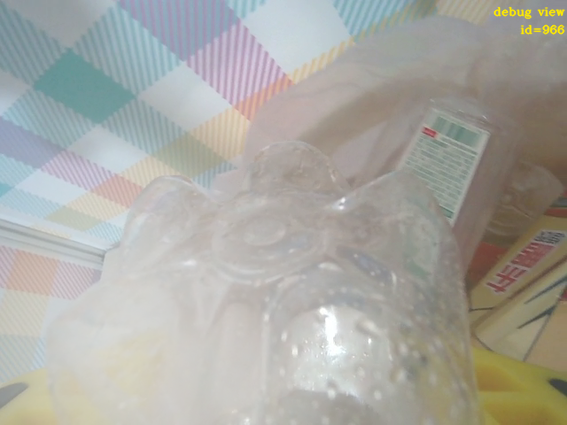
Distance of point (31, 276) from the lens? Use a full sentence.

In camera coordinates, point (31, 276) has a depth of 0.759 meters.

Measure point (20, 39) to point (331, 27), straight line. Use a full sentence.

From point (20, 39) to point (331, 27) it is 0.335 meters.

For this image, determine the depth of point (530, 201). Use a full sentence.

From the lens, point (530, 201) is about 0.190 meters away.

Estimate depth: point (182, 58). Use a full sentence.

The distance from the camera to point (182, 58) is 0.401 meters.

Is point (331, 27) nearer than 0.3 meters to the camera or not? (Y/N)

N

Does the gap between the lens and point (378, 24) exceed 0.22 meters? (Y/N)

Y

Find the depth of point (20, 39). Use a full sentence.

The depth of point (20, 39) is 0.371 meters.

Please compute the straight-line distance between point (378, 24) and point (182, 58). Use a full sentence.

In the real scene, point (378, 24) and point (182, 58) are separated by 0.224 meters, point to point.

